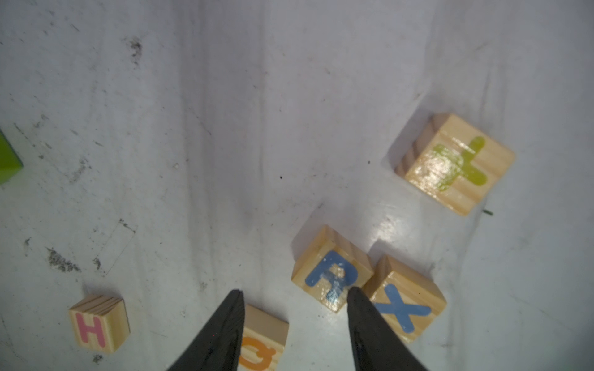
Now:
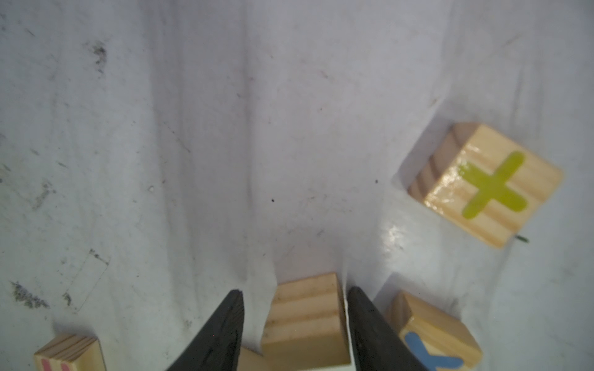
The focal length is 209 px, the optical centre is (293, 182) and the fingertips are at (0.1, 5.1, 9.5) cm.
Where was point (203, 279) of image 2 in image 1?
[219, 245]
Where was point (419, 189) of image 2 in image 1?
[402, 168]
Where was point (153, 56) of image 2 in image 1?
[182, 51]
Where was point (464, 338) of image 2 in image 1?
[433, 291]
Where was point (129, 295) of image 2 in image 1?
[152, 260]
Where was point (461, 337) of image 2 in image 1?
[431, 290]
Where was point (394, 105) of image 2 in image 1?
[385, 98]
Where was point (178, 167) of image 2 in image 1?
[200, 148]
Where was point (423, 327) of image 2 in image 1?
[399, 280]
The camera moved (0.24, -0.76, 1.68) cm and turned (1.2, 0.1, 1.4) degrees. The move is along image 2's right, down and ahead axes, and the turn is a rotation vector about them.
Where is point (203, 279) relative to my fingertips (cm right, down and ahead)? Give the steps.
Same point in image 1: (219, 245)
Lens distortion: small
Corrected for the turn = (219, 245) rotated by (-1.2, -0.1, -1.4) degrees = (220, 252)
Parallax in y = 252 - 279 = -27 px
Pixels from centre = 252 - 182 = 70 px
Depth = (focal length × move down - pixels from centre × move ahead) / parallax = (209 × (-0.76) - 70 × 1.68) / (-27) = (-158.84 - 117.6) / (-27) = -276.44 / (-27) = 10.2 cm
Right of the camera ≈ -4.4 cm
Down from the camera ≈ 4.5 cm
Offset = (right, down, depth) - fingertips = (-4.4, 4.5, 10.2) - (0.1, 5.1, 9.5) = (-4.5, -0.6, 0.7) cm
Between the fingers? maybe
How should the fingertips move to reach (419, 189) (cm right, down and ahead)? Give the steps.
Same point in image 1: (402, 168)
Lens distortion: small, but non-square pixels can throw off triangulation
Estimated depth ≈ 7.7 cm
Right of the camera = (x - centre x) × depth / focal length = (419 - 293) × 7.7 / 209 = 4.6 cm
Down from the camera = (y - centre y) × depth / focal length = (189 - 182) × 7.7 / 209 = 0.3 cm
Offset = (right, down, depth) - fingertips = (4.6, 0.3, 7.7) - (0.1, 5.1, 9.5) = (4.5, -4.8, -1.8) cm
Between the fingers? no
